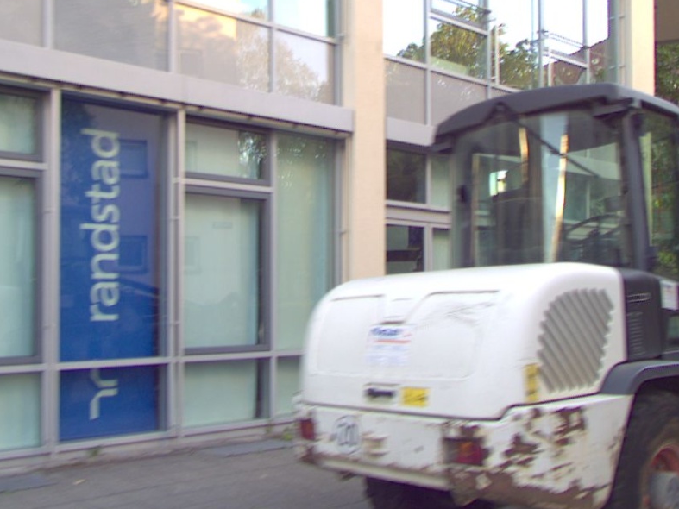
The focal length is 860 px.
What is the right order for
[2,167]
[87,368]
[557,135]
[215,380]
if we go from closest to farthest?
[557,135], [2,167], [87,368], [215,380]

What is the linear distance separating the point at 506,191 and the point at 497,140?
0.70 m

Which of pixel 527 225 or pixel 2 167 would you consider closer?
pixel 527 225

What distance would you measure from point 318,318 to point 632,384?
1.68m

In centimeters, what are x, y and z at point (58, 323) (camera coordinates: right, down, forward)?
(-243, 57, 715)

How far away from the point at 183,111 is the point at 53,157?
4.48 feet

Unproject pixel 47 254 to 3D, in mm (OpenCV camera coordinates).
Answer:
(-2416, -1, 6855)

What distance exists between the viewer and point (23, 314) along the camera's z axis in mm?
6850

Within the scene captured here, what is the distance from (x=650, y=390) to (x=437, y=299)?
117cm

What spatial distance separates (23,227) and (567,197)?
427 cm

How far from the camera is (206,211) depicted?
327 inches

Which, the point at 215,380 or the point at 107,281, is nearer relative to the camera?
the point at 107,281

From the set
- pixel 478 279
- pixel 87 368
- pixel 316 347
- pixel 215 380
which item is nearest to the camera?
pixel 478 279

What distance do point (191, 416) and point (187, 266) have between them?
1.39 m

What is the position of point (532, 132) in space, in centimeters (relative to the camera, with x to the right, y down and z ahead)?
(124, -76, 579)

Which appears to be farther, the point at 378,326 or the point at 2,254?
the point at 2,254

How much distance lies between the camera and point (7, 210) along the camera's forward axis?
685 cm

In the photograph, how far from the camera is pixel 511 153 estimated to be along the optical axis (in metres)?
5.62

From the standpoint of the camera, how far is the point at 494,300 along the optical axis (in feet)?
13.5

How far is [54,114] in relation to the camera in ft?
22.6

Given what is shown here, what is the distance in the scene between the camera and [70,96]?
728 centimetres

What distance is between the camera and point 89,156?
24.3 ft

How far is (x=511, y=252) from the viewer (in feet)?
16.7
